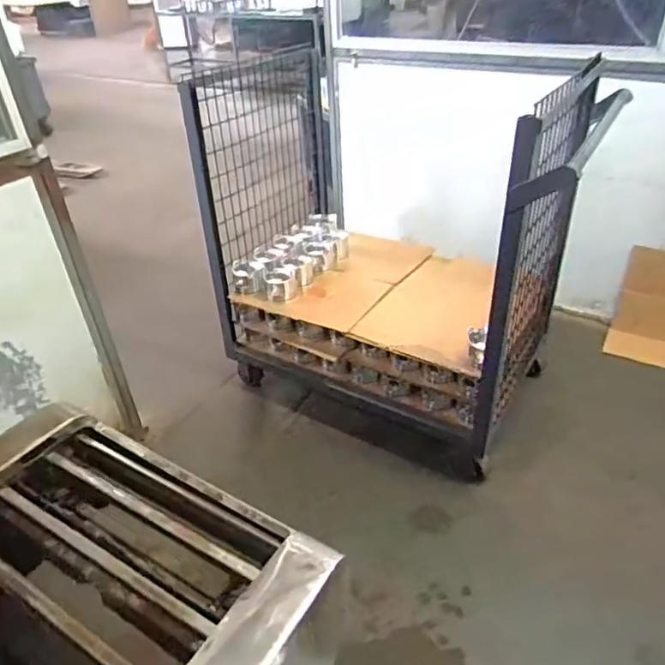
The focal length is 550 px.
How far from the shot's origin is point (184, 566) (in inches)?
40.44

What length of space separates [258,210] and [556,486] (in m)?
1.417

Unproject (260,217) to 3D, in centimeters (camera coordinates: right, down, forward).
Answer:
(-26.6, -42.3, 202.8)

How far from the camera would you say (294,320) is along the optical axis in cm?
189.9

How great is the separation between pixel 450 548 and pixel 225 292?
1.133 metres

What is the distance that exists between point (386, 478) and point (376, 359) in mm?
421

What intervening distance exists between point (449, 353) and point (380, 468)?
524mm

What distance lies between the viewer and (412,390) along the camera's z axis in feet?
5.781

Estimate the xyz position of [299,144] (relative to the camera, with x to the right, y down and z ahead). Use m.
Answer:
(-0.127, -0.723, 2.124)

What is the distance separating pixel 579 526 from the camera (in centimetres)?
183.2

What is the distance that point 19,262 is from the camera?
1418 millimetres

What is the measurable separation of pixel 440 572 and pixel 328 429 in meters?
0.606

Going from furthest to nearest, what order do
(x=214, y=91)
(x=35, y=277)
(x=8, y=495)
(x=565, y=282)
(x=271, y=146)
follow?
(x=565, y=282)
(x=271, y=146)
(x=214, y=91)
(x=35, y=277)
(x=8, y=495)

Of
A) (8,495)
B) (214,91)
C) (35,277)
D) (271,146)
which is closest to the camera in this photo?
(8,495)

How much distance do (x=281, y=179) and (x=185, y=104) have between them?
52.4 cm

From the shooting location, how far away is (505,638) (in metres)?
1.488

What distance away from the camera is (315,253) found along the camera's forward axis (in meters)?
2.043

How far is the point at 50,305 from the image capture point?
1518 mm

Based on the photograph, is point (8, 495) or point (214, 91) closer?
point (8, 495)

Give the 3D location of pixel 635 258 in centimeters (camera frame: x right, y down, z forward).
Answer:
(120.4, -29.5, 219.6)

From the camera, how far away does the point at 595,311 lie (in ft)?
7.740

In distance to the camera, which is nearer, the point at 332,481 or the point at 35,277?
the point at 35,277

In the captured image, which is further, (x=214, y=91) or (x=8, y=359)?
(x=214, y=91)
